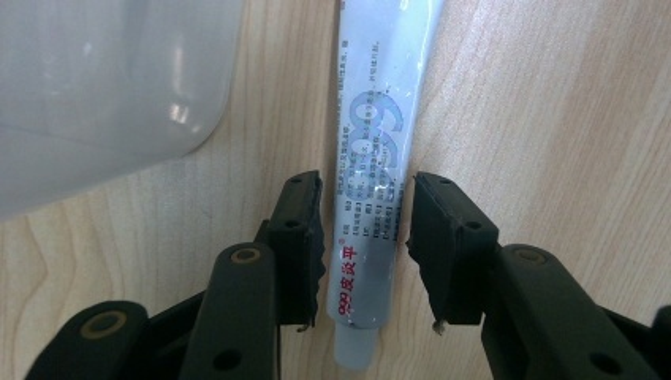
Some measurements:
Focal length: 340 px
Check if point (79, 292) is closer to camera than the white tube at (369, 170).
no
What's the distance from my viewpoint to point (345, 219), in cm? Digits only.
10.7
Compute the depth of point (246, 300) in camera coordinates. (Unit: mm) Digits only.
60
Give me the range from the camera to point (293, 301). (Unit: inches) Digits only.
3.1
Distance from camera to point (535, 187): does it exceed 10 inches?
no
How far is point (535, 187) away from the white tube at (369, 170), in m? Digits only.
0.063
